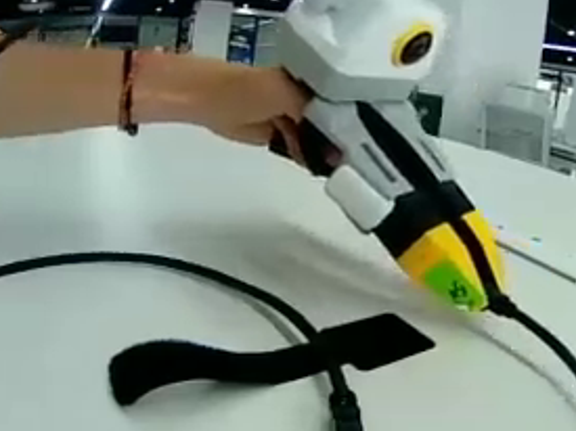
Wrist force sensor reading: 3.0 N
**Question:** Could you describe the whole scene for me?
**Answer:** An arm wearing a thin bracelet reaches in from the left, gripping a white and grey device with a black and yellow end and a green sticker. Below it, a black strap lies on a white table with a black cable running across it. The background looks like a bright indoor space with chairs and other furniture.

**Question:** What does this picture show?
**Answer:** A person's hand holds a white, black and yellow handheld device over a white table with a black strap and a black cable on it.

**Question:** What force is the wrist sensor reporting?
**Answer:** 3.0 N

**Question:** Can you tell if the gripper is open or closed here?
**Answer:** No, its jaws aren't clearly visible.

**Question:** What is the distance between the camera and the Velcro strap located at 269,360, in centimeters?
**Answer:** approx. 16.5cm

